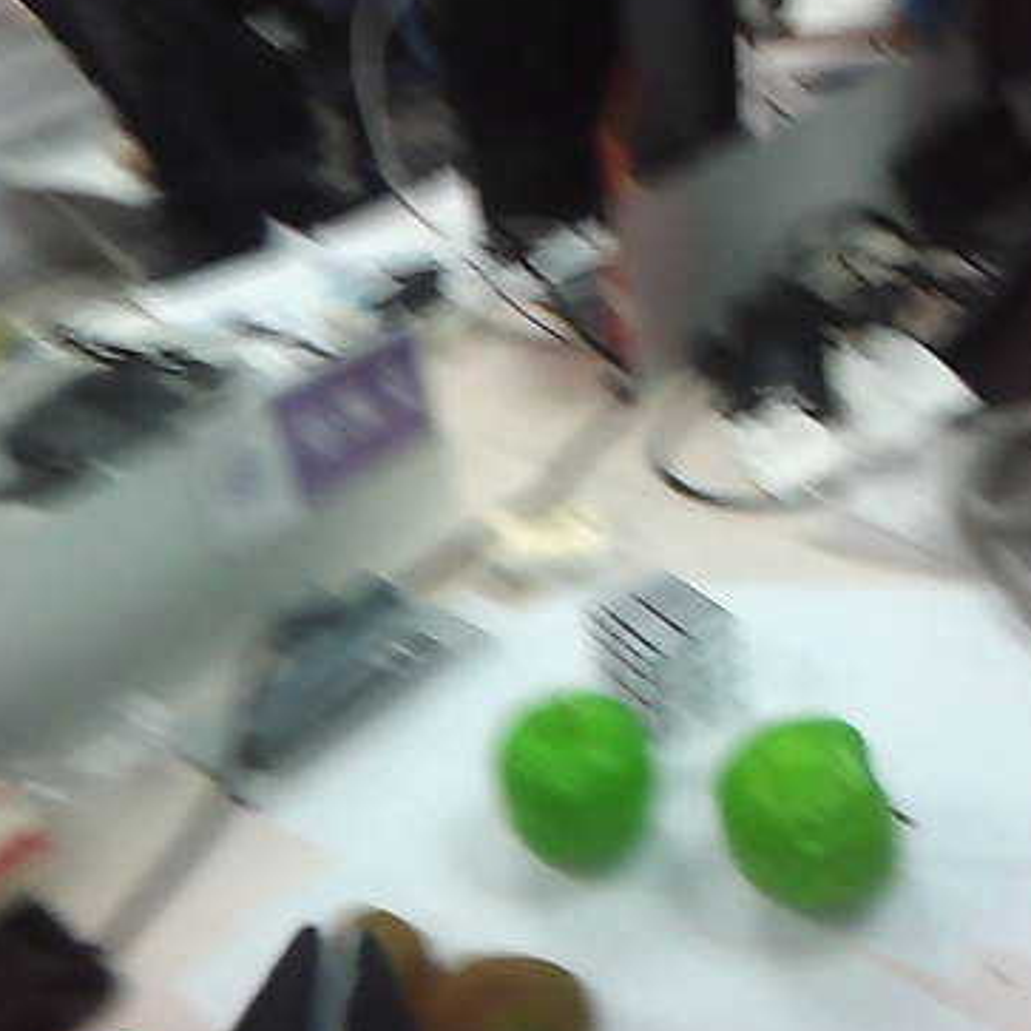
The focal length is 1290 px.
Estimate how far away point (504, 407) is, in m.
1.062
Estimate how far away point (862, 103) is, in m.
1.115
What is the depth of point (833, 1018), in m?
0.530
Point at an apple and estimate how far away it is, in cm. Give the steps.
Location: (580, 751)
Endpoints: (576, 694), (576, 870)
Size in the image = 870 - 694 = 176 px
True size ≈ 8.0 cm
Distance from the camera = focal length * true size / size in the image = 1290 * 8.0 / 176 = 58.6 cm
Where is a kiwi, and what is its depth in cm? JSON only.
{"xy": [509, 1026], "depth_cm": 50.0}
